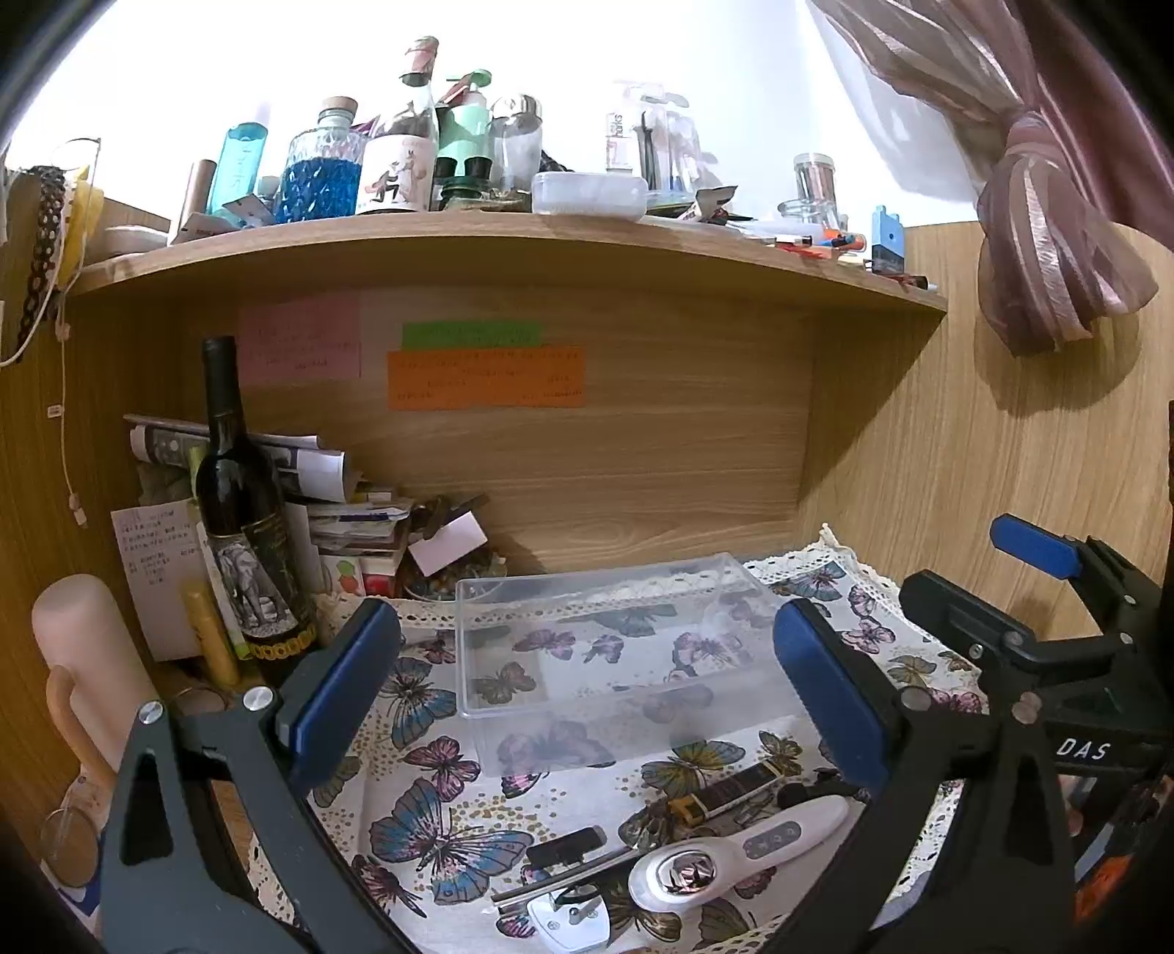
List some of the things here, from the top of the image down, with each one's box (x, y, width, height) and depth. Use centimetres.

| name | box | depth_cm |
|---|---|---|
| clear glass bottle | [357, 37, 82, 177] | 21.3 |
| clear glass bottle | [490, 93, 52, 100] | 29.1 |
| clear glass bottle | [274, 97, 93, 126] | 20.5 |
| white plastic container | [532, 172, 115, 49] | 20.8 |
| green sticky note | [401, 320, 141, 31] | 43.6 |
| dark wine bottle | [195, 336, 122, 350] | 24.3 |
| orange sticky note | [387, 346, 198, 64] | 46.5 |
| clear plastic box | [456, 554, 349, 222] | 36.0 |

